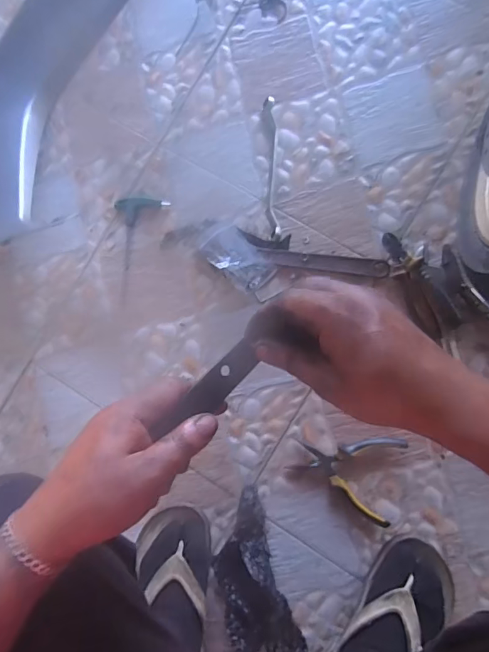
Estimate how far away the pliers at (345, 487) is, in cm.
64.3
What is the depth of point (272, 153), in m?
0.67
